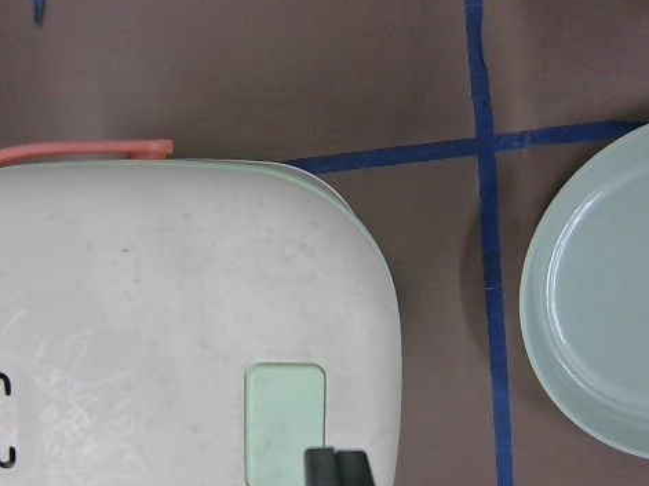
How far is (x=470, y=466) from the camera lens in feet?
1.305

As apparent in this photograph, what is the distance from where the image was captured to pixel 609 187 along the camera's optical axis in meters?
0.356

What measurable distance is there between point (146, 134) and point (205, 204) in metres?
0.192

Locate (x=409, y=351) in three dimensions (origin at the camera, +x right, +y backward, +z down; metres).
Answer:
(0.051, -0.387, 0.066)

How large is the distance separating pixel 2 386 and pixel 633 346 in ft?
1.088

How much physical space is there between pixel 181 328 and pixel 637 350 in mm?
289

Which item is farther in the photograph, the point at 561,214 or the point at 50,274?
the point at 561,214

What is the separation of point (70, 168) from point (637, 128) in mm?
305

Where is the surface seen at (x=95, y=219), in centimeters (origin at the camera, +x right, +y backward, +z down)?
(-7.1, -19.5, -0.7)

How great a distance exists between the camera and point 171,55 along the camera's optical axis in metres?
0.361

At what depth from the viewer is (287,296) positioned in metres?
0.197

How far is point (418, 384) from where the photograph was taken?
1.279ft

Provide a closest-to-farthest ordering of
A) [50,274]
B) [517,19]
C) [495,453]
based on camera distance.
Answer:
[50,274]
[517,19]
[495,453]

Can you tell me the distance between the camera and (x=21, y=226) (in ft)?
0.640

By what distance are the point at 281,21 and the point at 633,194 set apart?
0.711ft

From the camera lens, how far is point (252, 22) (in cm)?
35.8

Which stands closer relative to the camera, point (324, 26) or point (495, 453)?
point (324, 26)

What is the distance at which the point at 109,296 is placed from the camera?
7.69 inches

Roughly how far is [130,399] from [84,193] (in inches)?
2.64

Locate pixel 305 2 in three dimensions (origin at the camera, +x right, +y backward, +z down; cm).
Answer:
(-1.1, -35.6, -13.4)

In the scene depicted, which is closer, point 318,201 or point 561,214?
point 318,201

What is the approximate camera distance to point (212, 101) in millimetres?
365

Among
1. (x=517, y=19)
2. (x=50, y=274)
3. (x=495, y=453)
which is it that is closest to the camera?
(x=50, y=274)
